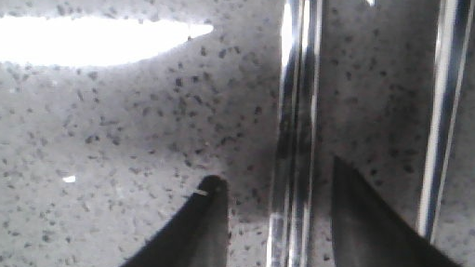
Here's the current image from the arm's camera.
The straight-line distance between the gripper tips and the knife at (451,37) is 6 centimetres.
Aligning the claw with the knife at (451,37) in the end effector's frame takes 4 centimetres to the right and 4 centimetres up.
